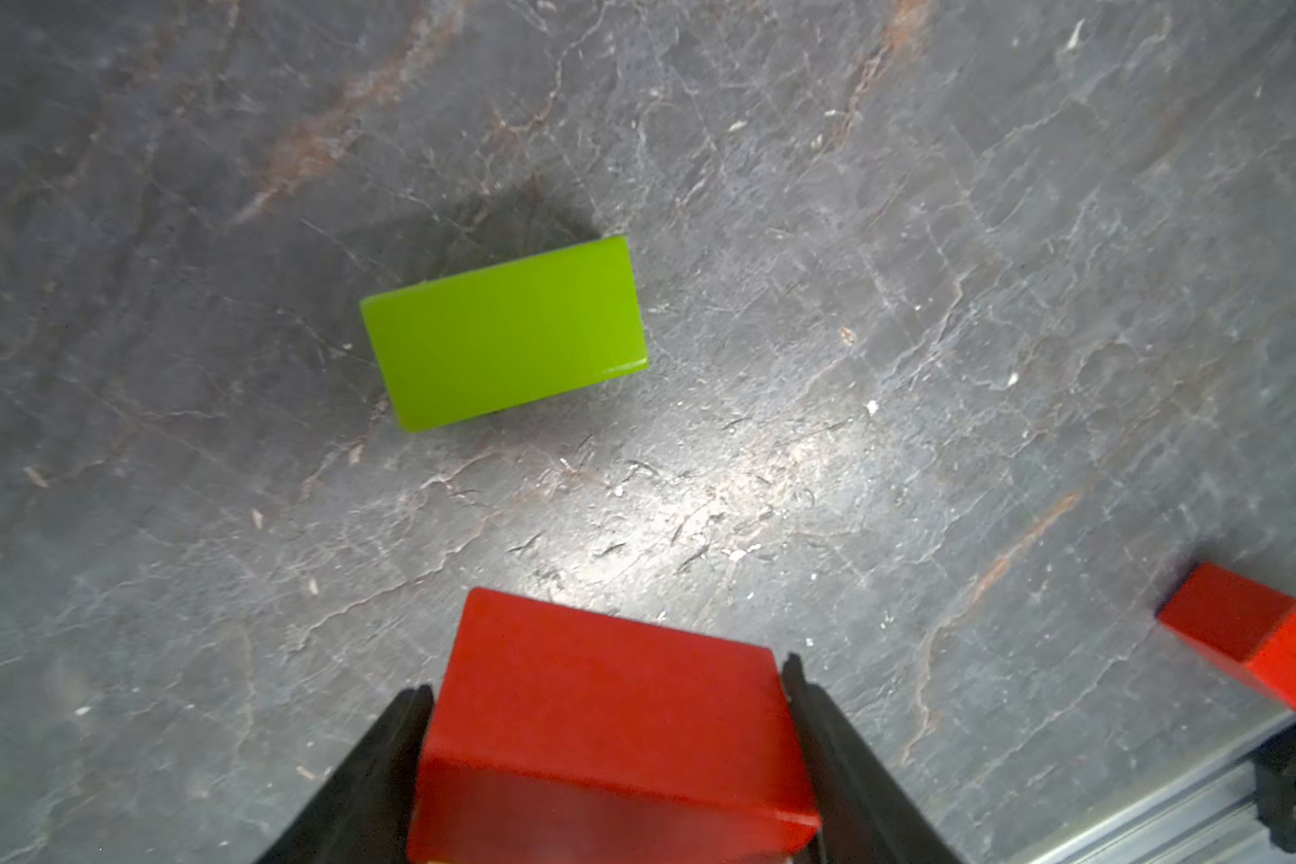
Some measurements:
Depth comparison of the green block at pixel (506, 333) and the red block at pixel (606, 751): the farther is the green block.
The maximum extent of the green block at pixel (506, 333) is roughly 6.0 cm.
